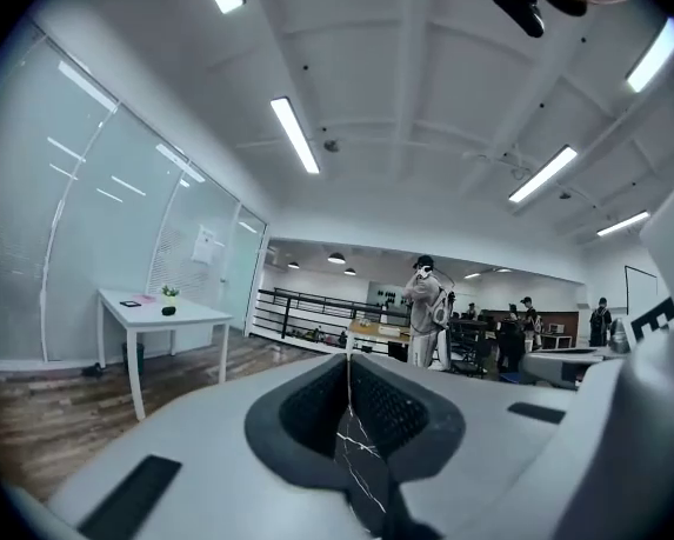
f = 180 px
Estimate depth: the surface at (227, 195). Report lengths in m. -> Looks like 2.499m.
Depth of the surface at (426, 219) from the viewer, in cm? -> Approximately 326.4cm.
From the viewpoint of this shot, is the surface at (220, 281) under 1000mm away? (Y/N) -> N
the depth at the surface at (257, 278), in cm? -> It's about 361.8cm away.
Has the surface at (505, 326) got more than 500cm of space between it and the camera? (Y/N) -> N
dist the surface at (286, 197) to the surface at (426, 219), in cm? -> I get 316.7cm.
